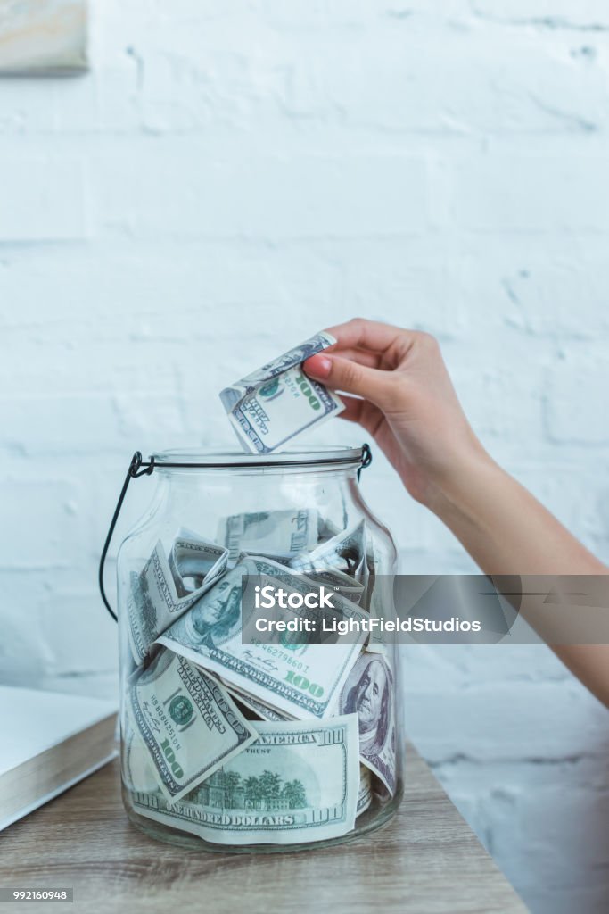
Looking through the camera, the hundred dollar bill at (274, 789) is about 75 centimetres away.
The glass jar measures 17 centimetres across.
Side to side, the width of the hundred dollar bill at (274, 789) is about 7 centimetres.
